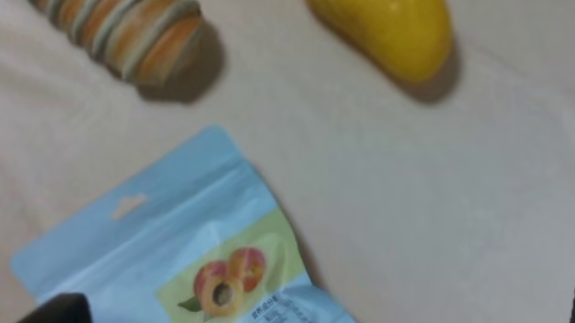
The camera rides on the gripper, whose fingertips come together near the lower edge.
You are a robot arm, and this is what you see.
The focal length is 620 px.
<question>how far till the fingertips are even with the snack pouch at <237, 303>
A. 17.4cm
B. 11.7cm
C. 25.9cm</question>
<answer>A</answer>
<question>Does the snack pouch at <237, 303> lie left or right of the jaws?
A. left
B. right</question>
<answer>A</answer>
